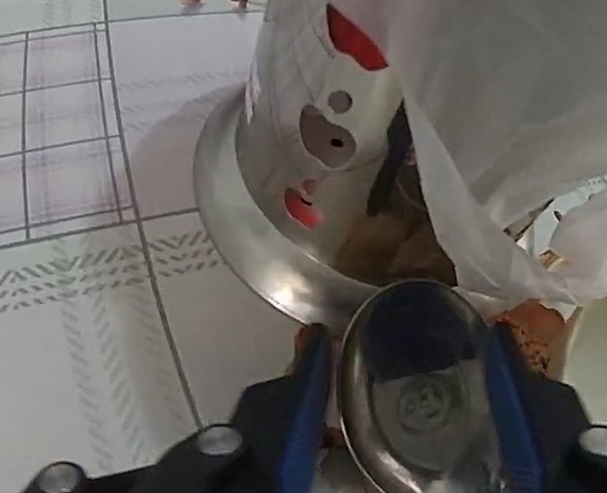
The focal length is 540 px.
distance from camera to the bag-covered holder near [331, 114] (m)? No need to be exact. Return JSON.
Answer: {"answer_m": 0.11}
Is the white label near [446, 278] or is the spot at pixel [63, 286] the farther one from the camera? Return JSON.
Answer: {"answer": null}
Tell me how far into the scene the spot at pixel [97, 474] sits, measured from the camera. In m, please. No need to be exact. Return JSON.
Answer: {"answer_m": 0.11}
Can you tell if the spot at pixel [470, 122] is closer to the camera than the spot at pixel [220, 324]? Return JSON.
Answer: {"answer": true}
